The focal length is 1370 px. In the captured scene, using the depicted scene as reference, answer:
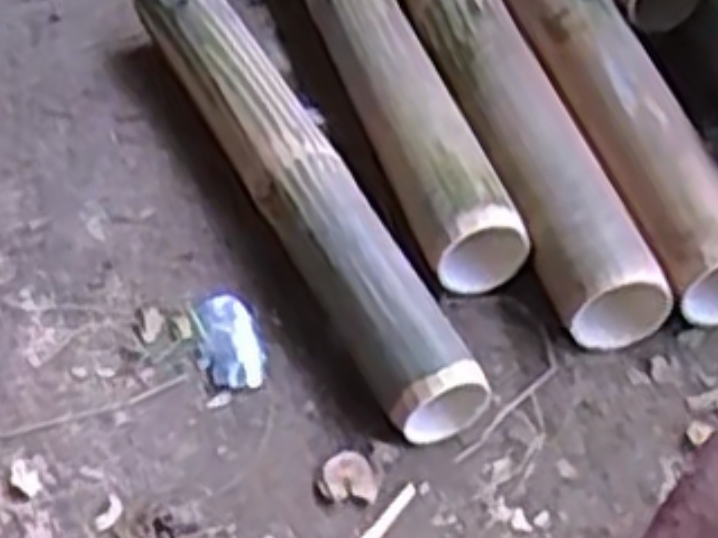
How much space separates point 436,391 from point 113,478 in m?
0.215

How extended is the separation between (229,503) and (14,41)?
54.5 cm

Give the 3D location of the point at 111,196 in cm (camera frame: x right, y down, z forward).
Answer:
(-19.3, -5.7, 105.6)

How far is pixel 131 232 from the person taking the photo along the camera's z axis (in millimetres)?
1035

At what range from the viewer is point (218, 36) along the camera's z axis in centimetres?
109.9

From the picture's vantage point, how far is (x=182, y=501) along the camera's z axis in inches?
34.35

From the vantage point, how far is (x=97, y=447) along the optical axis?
0.899 m

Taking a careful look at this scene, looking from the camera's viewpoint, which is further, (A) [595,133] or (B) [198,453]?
(A) [595,133]

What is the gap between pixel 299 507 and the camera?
872mm

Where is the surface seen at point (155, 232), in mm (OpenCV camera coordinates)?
(-155, -28, 1036)

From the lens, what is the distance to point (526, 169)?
1007 millimetres

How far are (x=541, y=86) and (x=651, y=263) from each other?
0.189m

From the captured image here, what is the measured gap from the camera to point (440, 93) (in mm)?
1091

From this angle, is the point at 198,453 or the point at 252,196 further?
the point at 252,196

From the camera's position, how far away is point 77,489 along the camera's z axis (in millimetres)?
873

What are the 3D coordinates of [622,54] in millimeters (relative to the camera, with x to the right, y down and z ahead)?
(202, -165, 1069)

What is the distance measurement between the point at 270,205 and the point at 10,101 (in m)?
0.285

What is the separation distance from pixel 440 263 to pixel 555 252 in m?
0.080

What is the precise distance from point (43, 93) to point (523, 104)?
1.331 feet

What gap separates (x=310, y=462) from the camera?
894 mm

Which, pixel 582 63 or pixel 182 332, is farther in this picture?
pixel 582 63
